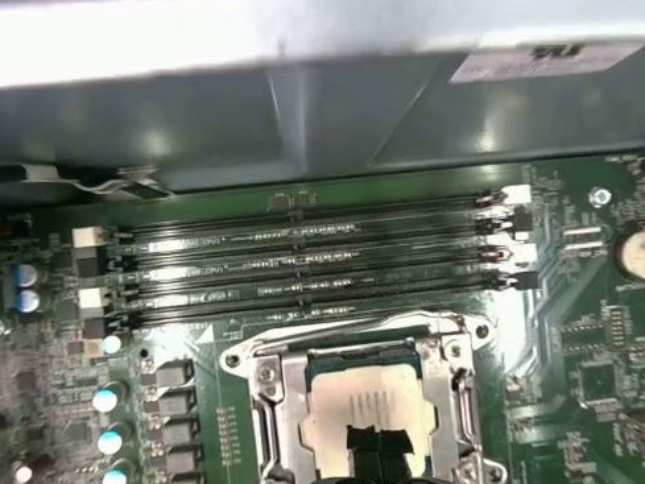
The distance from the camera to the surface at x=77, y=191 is 18.3 cm.
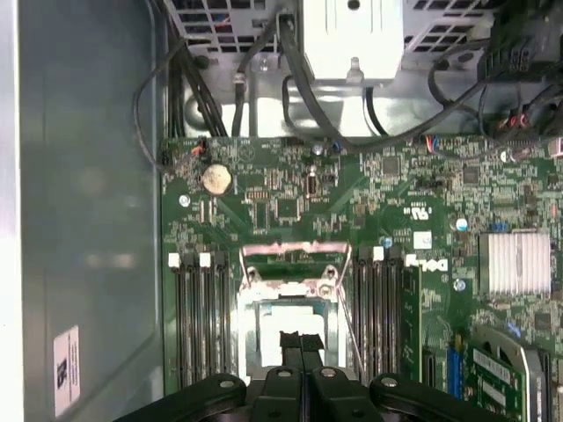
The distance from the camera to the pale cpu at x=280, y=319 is 24.1 cm.
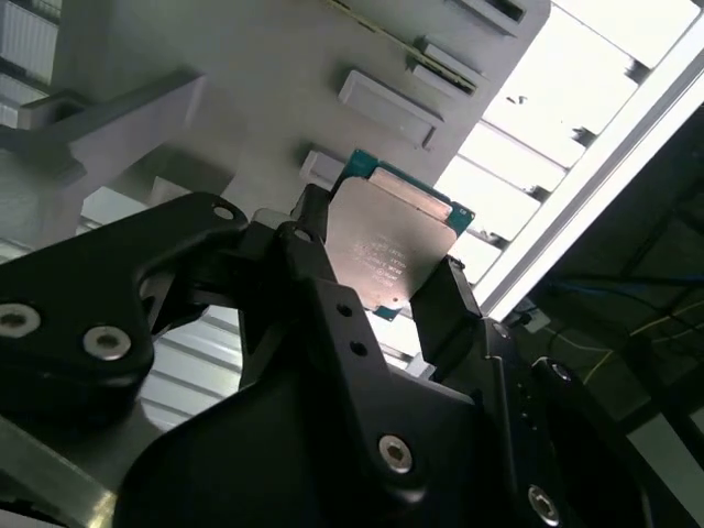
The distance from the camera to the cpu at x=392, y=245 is 14.3 cm.
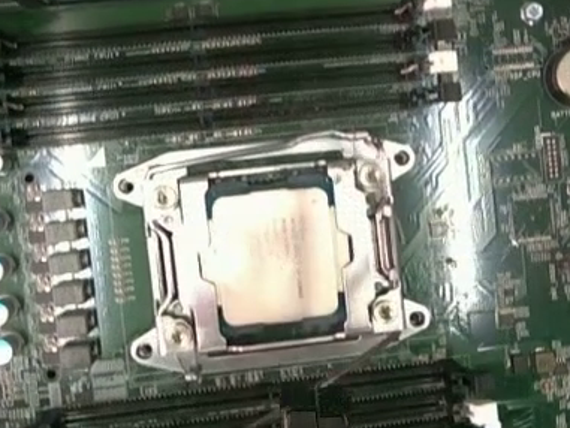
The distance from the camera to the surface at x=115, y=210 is 20.1 cm.
